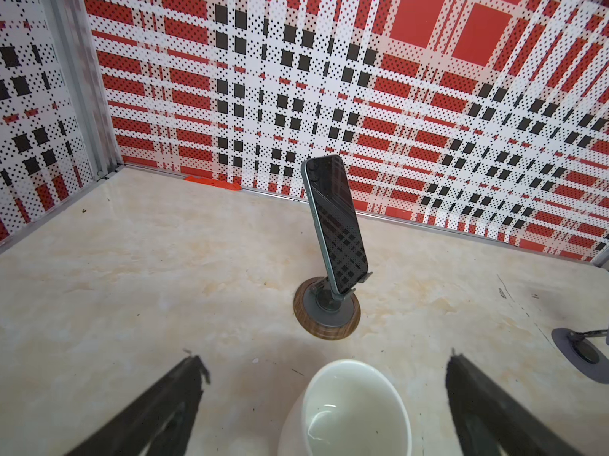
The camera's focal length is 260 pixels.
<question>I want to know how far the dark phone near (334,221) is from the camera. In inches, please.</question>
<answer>11.4</answer>
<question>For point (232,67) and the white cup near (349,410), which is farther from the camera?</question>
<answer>point (232,67)</answer>
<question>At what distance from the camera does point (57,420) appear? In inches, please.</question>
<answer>8.9</answer>
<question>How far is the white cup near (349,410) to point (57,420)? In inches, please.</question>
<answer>9.6</answer>
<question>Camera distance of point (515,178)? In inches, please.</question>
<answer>21.4</answer>
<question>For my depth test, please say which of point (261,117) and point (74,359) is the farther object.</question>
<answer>point (261,117)</answer>
